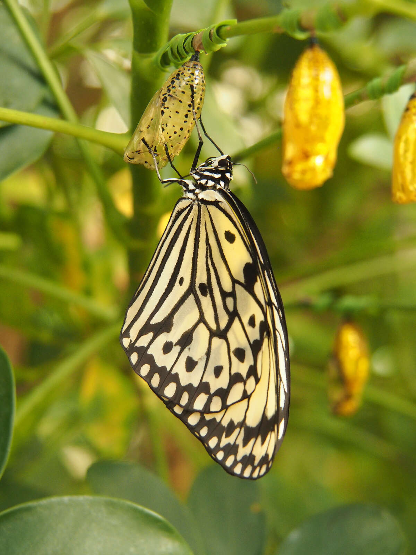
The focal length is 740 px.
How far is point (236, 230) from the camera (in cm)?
19.4
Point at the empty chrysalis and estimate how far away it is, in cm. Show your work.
Pixel: (169, 116)
Endpoints: (142, 163), (198, 52)
Size in pixels = √((198 − 142)² + (163 − 52)²) = 124 px
Physical size ≈ 2.7 cm
Distance from the camera = focal length × physical size / size in pixels = 740 × 2.7 / 124 = 16.1 cm
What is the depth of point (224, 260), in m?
0.198
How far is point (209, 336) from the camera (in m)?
0.198
